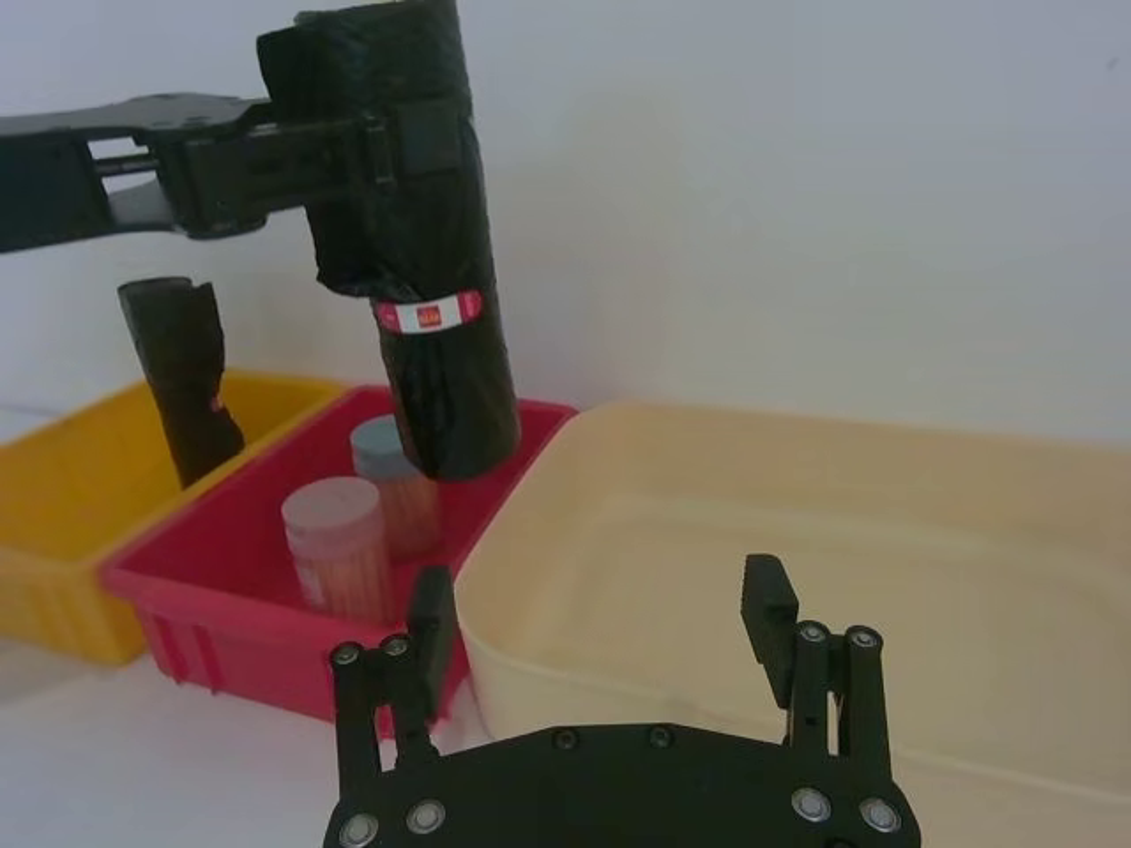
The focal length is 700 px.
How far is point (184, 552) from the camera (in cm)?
37.6
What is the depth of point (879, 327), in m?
0.426
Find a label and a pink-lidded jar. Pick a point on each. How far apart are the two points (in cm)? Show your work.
Label: at (433, 317), depth ≈ 22.8 cm
Pink-lidded jar: at (336, 522), depth ≈ 34.9 cm
Offset across the image ≈ 11.1 cm
Depth offset = 34.9 - 22.8 = 12.1 cm
Total distance = √(offset across the image² + depth offset²) = √(11.1² + 12.1²) = 16.4 cm
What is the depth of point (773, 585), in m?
0.160
